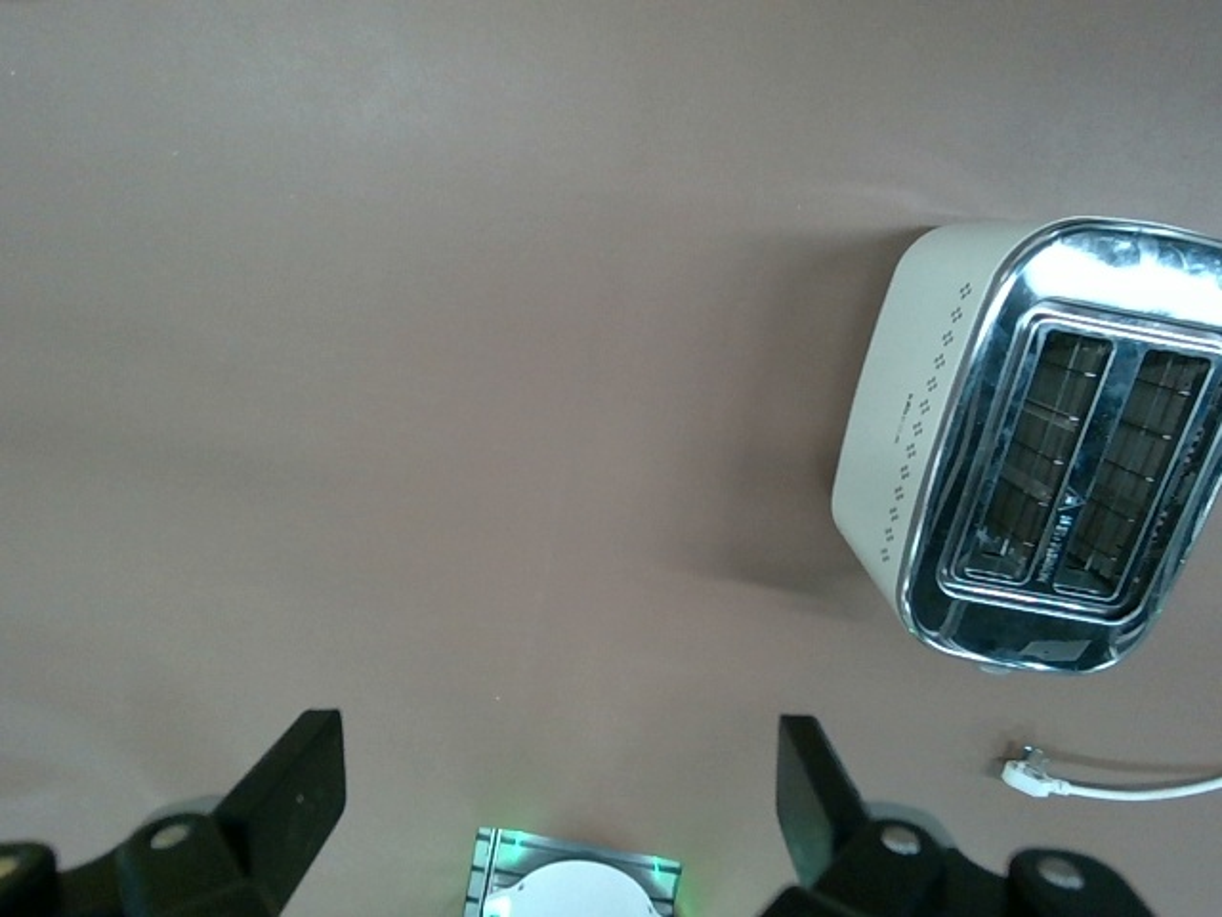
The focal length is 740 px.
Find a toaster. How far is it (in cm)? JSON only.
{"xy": [1024, 491], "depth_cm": 41.8}
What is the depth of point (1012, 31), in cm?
48.7
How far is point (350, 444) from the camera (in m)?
0.583
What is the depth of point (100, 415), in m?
0.582
